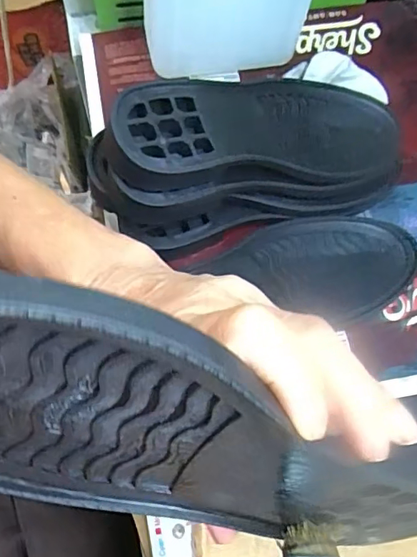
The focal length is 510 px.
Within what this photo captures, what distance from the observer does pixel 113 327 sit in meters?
0.114

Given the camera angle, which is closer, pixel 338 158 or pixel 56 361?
pixel 56 361

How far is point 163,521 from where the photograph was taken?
0.329 metres

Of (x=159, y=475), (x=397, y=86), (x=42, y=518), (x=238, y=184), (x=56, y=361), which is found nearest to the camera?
(x=56, y=361)

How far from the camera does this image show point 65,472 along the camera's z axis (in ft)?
0.548

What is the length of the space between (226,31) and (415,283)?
0.254m

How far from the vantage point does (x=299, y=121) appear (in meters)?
0.407

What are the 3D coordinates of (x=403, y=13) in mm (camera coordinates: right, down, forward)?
(191, -258, 524)

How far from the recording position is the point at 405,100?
1.613ft

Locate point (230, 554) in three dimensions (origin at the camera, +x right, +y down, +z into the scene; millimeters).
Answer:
(14, 178, 317)

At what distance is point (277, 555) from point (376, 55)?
45.7 cm

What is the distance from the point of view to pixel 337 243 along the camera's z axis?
415 mm

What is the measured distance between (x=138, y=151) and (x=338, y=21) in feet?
1.006

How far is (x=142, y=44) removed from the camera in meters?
0.483

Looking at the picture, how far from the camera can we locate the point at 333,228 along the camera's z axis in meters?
0.418

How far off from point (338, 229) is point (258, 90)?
12.4 cm

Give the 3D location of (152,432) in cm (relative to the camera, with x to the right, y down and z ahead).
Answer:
(-1.8, 4.9, 15.9)

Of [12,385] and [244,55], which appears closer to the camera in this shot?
[12,385]

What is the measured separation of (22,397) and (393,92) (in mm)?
468

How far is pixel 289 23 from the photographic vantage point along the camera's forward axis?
1.411 ft

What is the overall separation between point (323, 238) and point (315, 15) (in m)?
0.245

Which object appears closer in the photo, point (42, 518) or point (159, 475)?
point (159, 475)

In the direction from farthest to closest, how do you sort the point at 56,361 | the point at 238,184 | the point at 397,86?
the point at 397,86, the point at 238,184, the point at 56,361
